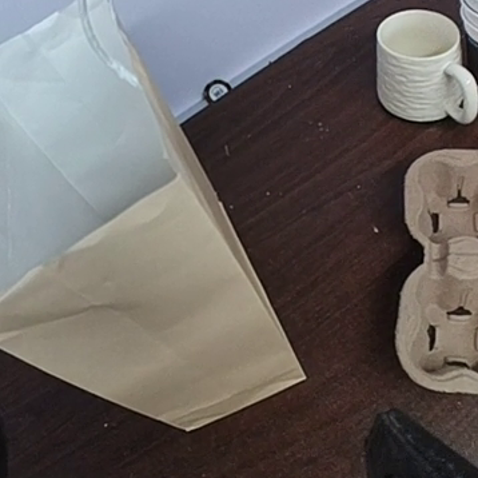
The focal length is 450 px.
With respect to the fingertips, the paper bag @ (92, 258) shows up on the left side of the frame.
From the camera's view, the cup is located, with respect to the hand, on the right.
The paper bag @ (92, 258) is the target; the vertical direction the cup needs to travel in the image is down.
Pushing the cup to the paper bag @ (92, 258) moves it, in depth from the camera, closer
